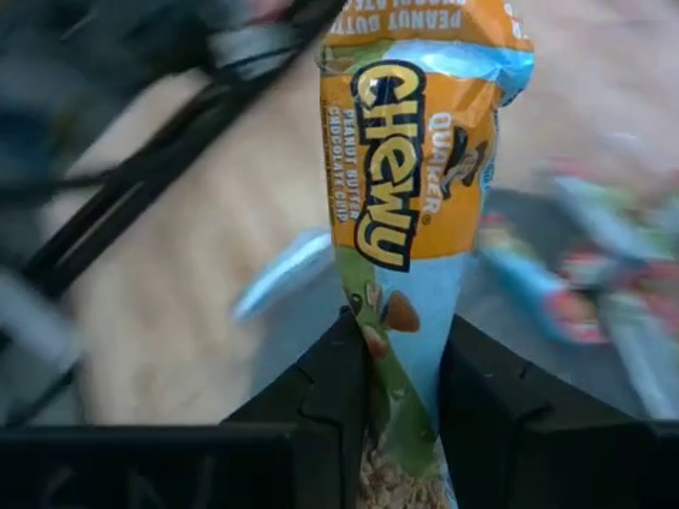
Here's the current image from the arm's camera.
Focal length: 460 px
Operator: From the camera's point of view, which is nearer: the spot at <343, 54> or the spot at <338, 448>?
Robot: the spot at <338, 448>
Operator: Determine whether the spot at <590, 342> is positioned farther from the camera than the spot at <289, 147>.
Robot: no
Operator: whats closer to the camera the spot at <33, 286> or the spot at <335, 89>
Robot: the spot at <335, 89>
Operator: Please tell me the depth of the spot at <392, 413> as seen from the camera. Measure in mm.
Robot: approximately 88 mm
